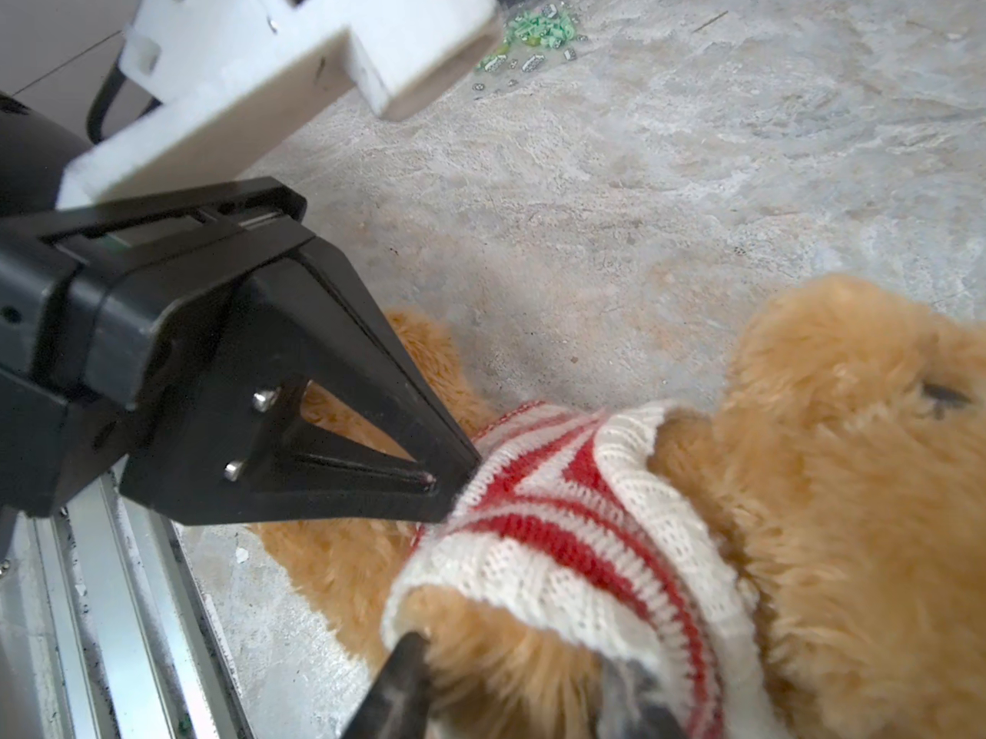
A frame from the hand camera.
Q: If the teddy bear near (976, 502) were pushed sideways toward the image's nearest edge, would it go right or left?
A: right
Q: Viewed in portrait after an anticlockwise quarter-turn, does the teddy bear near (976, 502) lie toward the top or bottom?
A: top
